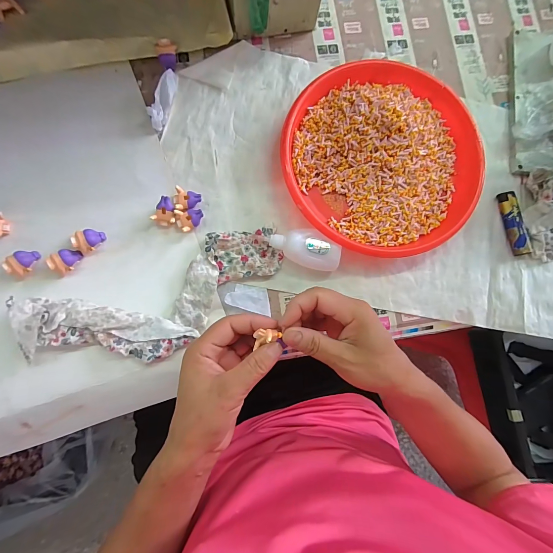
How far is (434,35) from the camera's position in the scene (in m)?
0.402

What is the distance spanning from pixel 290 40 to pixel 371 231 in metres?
0.274

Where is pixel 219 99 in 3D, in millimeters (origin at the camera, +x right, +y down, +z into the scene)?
(-70, -219, 365)

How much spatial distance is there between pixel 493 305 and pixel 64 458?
1010 mm

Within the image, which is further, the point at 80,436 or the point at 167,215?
the point at 80,436

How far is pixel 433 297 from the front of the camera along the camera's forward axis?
0.356 metres

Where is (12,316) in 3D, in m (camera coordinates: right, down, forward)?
(-0.262, 0.040, 0.294)

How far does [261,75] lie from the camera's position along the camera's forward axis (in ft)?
1.230

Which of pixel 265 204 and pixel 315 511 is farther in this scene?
pixel 265 204

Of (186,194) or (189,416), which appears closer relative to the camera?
(189,416)

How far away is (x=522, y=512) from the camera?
25.6 centimetres

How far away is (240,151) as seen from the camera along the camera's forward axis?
0.360 m

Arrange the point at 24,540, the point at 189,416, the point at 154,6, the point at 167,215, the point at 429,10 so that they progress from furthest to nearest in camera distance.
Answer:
the point at 24,540
the point at 429,10
the point at 154,6
the point at 167,215
the point at 189,416

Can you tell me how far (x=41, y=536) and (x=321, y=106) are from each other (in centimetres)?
146.7

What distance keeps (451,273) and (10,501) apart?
1.142 m

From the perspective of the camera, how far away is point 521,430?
0.479m

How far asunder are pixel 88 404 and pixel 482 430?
424 mm

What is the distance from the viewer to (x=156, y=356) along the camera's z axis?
1.017 ft

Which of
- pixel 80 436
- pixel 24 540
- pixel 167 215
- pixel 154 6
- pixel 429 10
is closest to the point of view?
pixel 167 215

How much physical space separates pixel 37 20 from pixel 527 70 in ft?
2.020

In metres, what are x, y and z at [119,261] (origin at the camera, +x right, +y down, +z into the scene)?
(-0.175, -0.016, 0.332)

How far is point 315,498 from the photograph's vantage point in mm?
254

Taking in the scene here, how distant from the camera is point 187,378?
0.829 ft
